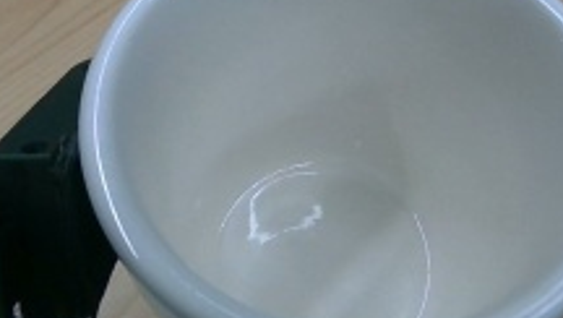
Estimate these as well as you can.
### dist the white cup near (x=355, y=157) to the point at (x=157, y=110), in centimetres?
4.9 cm

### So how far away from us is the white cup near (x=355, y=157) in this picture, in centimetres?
12.3 cm

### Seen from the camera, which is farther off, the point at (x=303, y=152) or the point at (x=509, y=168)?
The point at (x=303, y=152)

